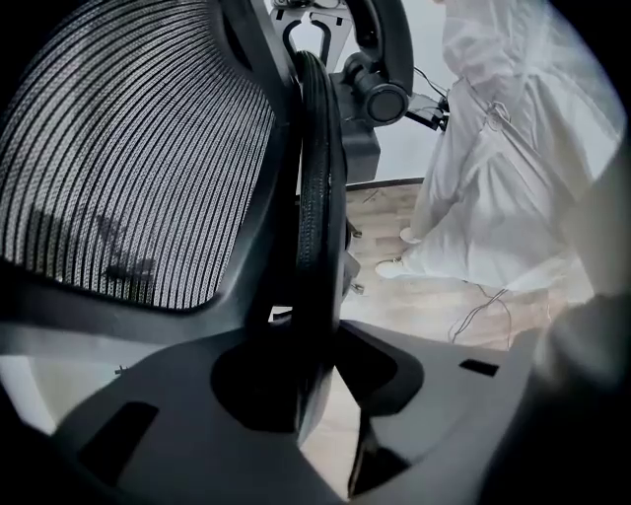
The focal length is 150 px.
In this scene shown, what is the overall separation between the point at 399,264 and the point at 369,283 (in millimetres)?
237

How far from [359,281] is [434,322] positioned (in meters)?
0.58

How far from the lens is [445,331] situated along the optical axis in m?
0.72

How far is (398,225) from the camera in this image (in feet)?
3.10

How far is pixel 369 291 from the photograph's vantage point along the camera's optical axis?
960 mm

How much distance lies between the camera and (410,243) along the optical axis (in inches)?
35.11

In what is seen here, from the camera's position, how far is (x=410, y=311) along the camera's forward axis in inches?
32.85

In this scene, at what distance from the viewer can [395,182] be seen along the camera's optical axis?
0.98 meters

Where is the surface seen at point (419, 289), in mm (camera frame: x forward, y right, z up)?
(836, 673, -247)

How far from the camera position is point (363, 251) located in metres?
1.01

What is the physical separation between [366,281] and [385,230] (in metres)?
0.38

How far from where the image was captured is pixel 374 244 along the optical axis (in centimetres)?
99.2

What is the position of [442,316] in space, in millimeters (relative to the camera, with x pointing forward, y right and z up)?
(747, 819, -420)

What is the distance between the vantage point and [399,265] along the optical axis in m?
0.88

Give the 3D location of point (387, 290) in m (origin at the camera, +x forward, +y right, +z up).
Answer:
(0.913, 0.479, -0.259)
